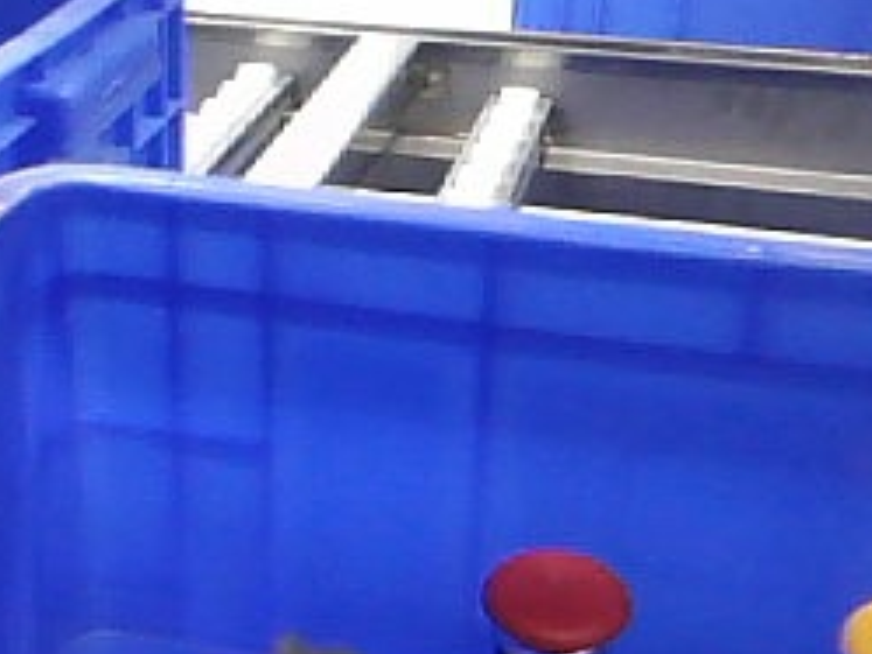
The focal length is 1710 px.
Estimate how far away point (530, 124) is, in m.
1.018
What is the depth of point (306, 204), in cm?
46.1
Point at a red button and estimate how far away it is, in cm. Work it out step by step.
Pixel: (555, 596)
Edge pixels: (485, 601), (632, 601)
Span in the image = 632 - 485 = 147 px
True span ≈ 3.7 cm
Depth = focal length × true span / span in the image = 1710 × 3.7 / 147 = 43.0 cm
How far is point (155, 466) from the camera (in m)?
0.507
